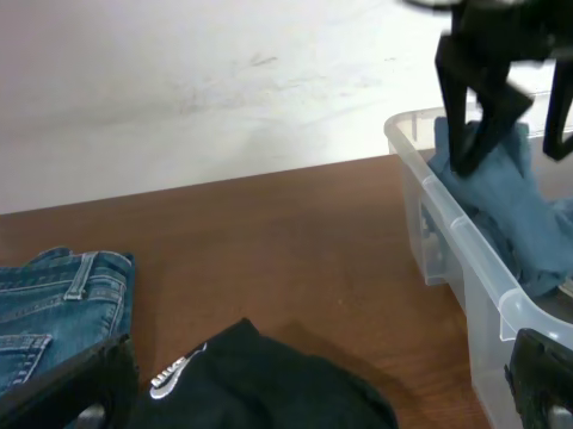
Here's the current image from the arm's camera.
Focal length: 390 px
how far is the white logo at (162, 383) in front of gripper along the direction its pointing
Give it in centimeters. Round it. 9 cm from the fingertips.
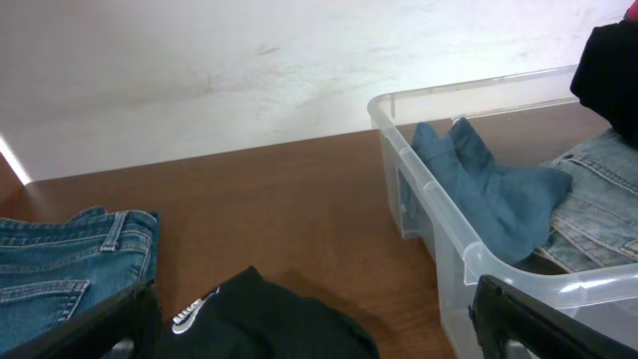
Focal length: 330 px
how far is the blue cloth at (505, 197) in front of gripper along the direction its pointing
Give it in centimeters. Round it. 18 cm from the fingertips.
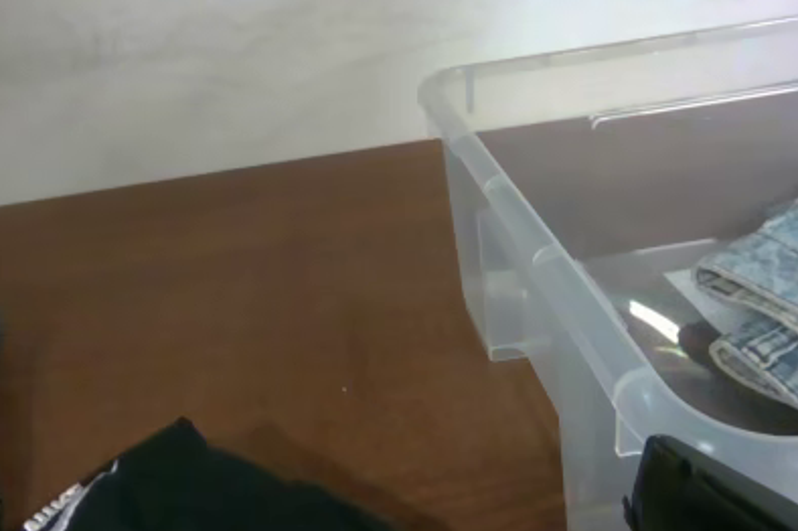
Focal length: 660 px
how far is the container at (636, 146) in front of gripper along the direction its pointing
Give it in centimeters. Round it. 28 cm from the fingertips.
